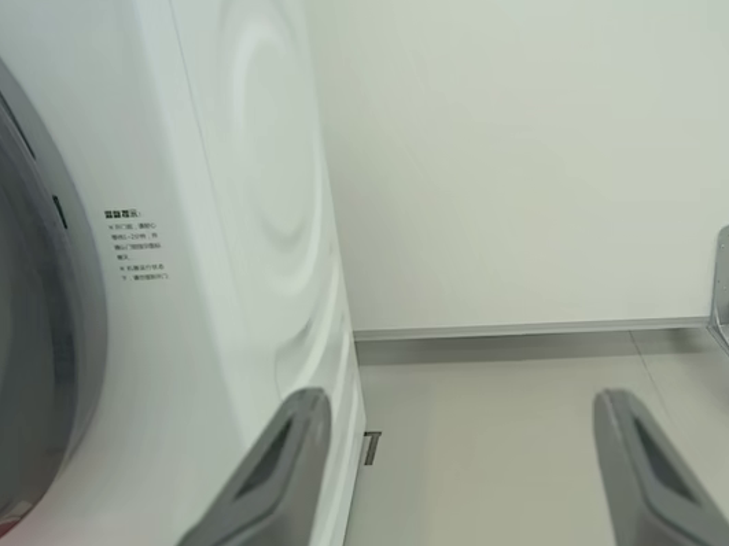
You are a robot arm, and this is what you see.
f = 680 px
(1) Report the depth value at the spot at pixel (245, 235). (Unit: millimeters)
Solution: 530 millimeters
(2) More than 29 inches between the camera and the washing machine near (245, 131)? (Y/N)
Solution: N
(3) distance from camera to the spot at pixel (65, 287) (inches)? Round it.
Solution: 17 inches
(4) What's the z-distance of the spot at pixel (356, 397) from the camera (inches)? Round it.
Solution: 38 inches
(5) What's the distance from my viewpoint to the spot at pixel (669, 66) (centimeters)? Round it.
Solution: 89 centimeters
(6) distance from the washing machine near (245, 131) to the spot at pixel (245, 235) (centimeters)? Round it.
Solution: 9 centimeters
